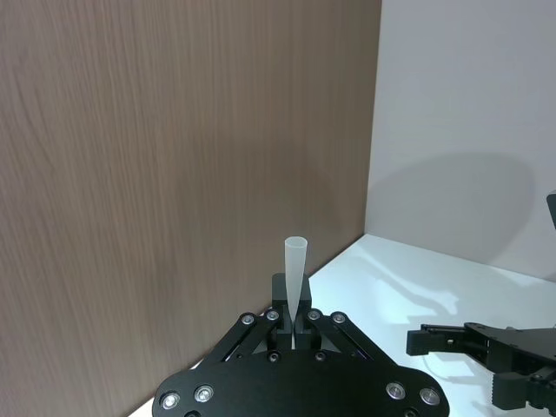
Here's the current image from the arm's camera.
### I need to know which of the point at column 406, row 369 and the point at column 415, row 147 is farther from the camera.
point at column 415, row 147

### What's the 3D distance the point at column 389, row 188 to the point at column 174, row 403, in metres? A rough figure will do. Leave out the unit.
0.74

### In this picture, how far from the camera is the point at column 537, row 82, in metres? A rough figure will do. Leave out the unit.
0.58

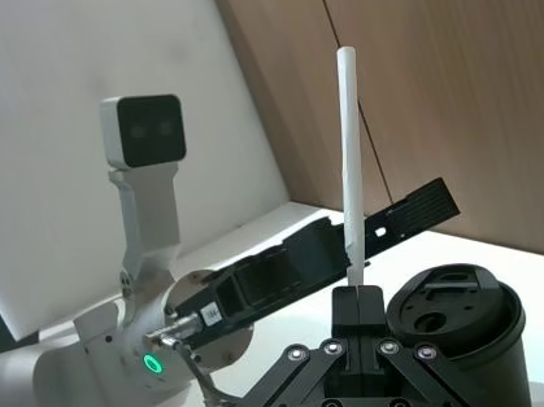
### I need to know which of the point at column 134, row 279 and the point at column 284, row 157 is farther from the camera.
point at column 284, row 157

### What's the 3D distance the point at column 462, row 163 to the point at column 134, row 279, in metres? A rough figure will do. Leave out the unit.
0.38

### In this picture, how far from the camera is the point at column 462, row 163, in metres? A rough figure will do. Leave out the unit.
0.55

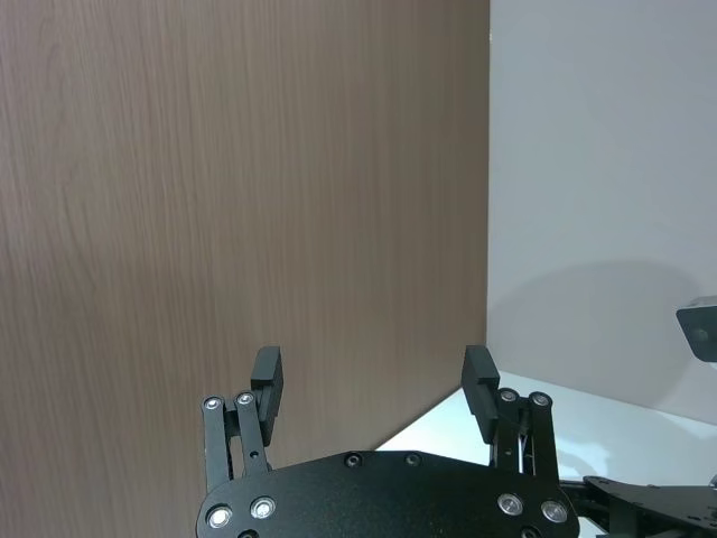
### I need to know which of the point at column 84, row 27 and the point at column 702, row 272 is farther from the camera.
point at column 702, row 272

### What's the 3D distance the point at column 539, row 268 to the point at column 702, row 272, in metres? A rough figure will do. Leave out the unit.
0.23

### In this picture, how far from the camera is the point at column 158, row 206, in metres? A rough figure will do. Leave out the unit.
0.35

